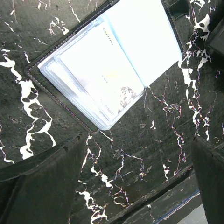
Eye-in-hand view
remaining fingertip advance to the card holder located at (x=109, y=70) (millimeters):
80
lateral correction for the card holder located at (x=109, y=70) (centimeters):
left: 2.8
